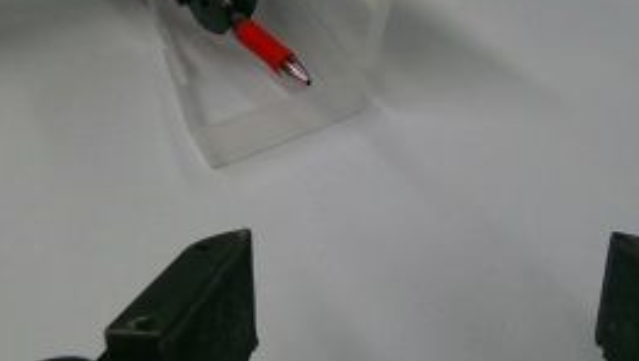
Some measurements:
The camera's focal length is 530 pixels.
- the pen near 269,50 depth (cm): 23
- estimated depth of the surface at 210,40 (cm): 29
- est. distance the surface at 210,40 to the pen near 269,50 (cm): 7
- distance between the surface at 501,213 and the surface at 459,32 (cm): 11
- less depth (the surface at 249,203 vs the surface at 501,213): surface at 501,213
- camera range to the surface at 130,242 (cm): 20
